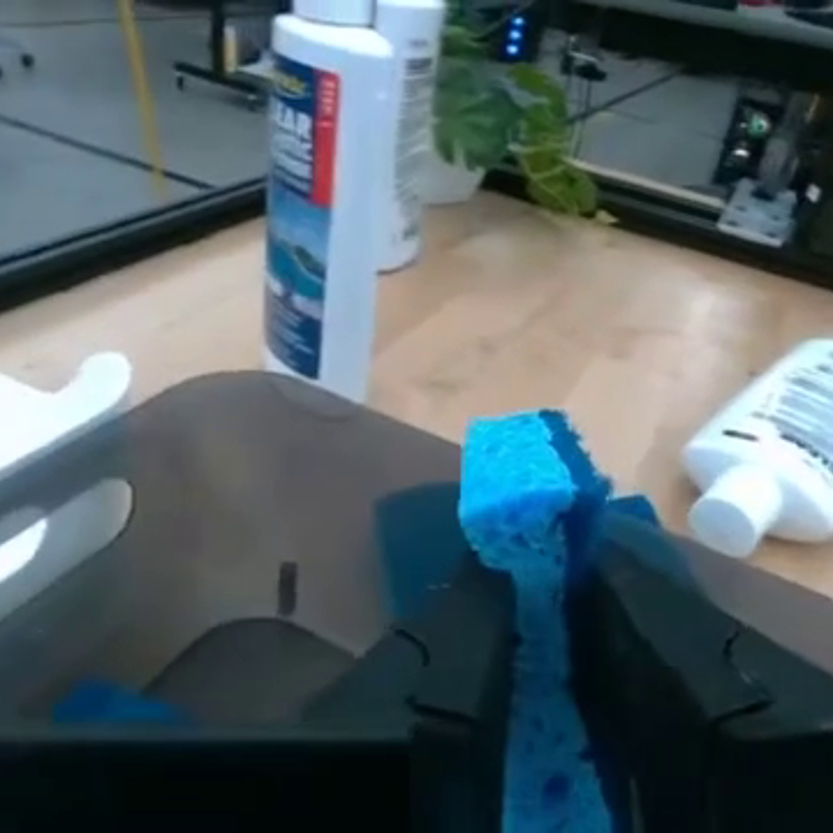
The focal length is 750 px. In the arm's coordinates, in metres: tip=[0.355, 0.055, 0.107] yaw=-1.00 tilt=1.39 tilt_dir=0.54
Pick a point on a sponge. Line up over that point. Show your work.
Sponge: at (535, 489)
Spot straight below the gripper: (535, 555)
Offset right in the image ~ -0.005 m
Offset up in the image ~ -0.010 m (as if seen from straight overhead; perspective puts the point's pixel above the landing spot)
Image right, in the arm's axes = (cos(yaw), sin(yaw)) = (cos(-1.00), sin(-1.00)) = (0.540, -0.841)
Image up, in the arm's axes = (-sin(yaw), cos(yaw)) = (0.841, 0.540)
Move = offset right * image right + offset up * image up = -0.005 * (0.540, -0.841) + (-0.010) * (0.841, 0.540) = (-0.011, -0.001) m
New position = tip + move = (0.355, 0.055) + (-0.011, -0.001) = (0.344, 0.054) m
Length of the move = sqrt((-0.011)**2 + (-0.001)**2) = 0.011 m
Lined up to begin with (within 0.02 m)? 0.011 < 0.02, so yes
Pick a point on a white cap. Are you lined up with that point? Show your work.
White cap: at (734, 512)
Spot straight below the gripper: (535, 555)
Offset right in the image ~ 0.105 m
Offset up in the image ~ 0.140 m
Image right, in the arm's axes = (cos(yaw), sin(yaw)) = (cos(-1.00), sin(-1.00)) = (0.540, -0.841)
Image up, in the arm's axes = (-sin(yaw), cos(yaw)) = (0.841, 0.540)
Move = offset right * image right + offset up * image up = 0.105 * (0.540, -0.841) + 0.140 * (0.841, 0.540) = (0.174, -0.013) m
New position = tip + move = (0.355, 0.055) + (0.174, -0.013) = (0.529, 0.042) m
Length of the move = sqrt(0.174**2 + (-0.013)**2) = 0.174 m
Lined up (within 0.02 m)? 0.174 >= 0.02, so no
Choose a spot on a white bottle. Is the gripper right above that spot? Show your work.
White bottle: at (787, 454)
Spot straight below the gripper: (535, 555)
Offset right in the image ~ 0.132 m
Offset up in the image ~ 0.168 m
Image right, in the arm's axes = (cos(yaw), sin(yaw)) = (cos(-1.00), sin(-1.00)) = (0.540, -0.841)
Image up, in the arm's axes = (-sin(yaw), cos(yaw)) = (0.841, 0.540)
Move = offset right * image right + offset up * image up = 0.132 * (0.540, -0.841) + 0.168 * (0.841, 0.540) = (0.213, -0.020) m
New position = tip + move = (0.355, 0.055) + (0.213, -0.020) = (0.568, 0.035) m
Length of the move = sqrt(0.213**2 + (-0.020)**2) = 0.214 m
Lined up (within 0.02 m)? 0.214 >= 0.02, so no
